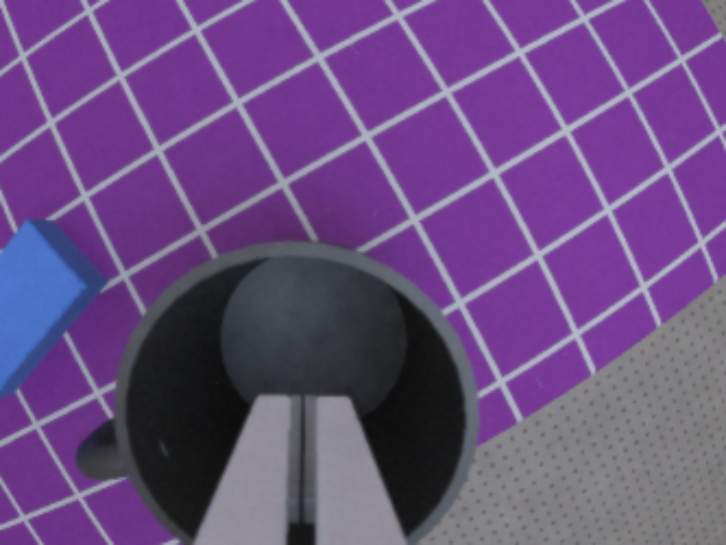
Of the point at (642, 73) and the point at (153, 358), the one nearer the lens is the point at (153, 358).
The mug located at (286, 354) appears at a camera distance of 230 mm.
The point at (25, 7) sits 219 mm from the camera.
From where the picture was taken, the block located at (20, 308) is about 203 mm away.
Looking through the camera, the point at (711, 168) is about 240 mm away.
